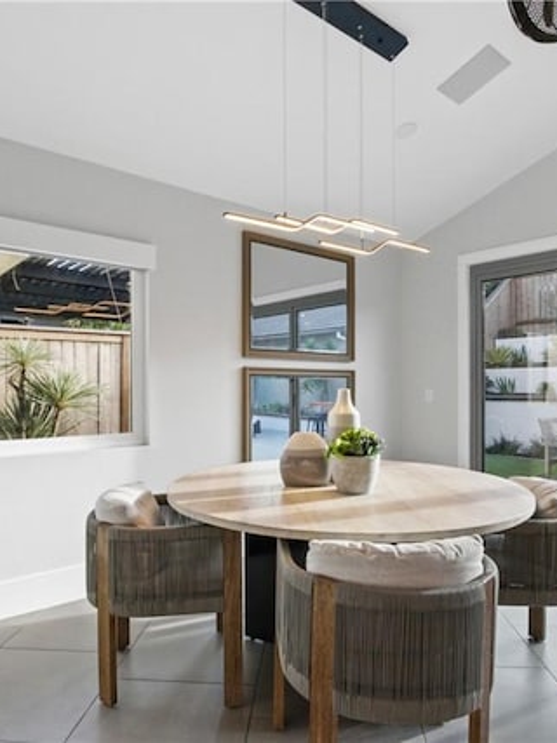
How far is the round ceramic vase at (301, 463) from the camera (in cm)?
228.7
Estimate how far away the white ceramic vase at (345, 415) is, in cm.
244.3
